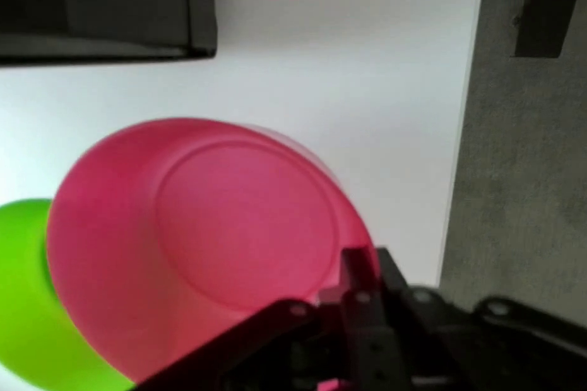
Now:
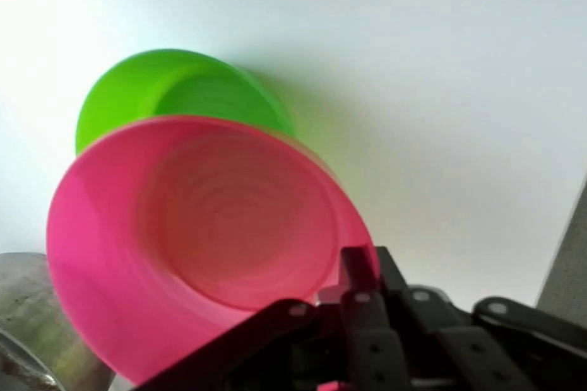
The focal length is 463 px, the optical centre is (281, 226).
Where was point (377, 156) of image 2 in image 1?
hidden
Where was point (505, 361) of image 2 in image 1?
on the gripper
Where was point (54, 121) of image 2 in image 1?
out of view
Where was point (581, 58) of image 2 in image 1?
[410, 173]
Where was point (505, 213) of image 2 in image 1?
hidden
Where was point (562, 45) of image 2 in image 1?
[392, 164]
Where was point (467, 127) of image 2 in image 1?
hidden
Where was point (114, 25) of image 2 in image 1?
[0, 163]
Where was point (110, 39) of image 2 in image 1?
out of view
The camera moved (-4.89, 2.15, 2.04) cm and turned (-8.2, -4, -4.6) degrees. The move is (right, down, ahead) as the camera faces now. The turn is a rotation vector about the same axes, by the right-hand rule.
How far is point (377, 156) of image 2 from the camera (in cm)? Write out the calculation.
Match in image 1: hidden, so can't triangulate
Depth ≈ 25.1 cm
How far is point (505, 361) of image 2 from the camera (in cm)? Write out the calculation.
Match in image 1: it moves with the camera, so can't triangulate
Depth ≈ 9.4 cm
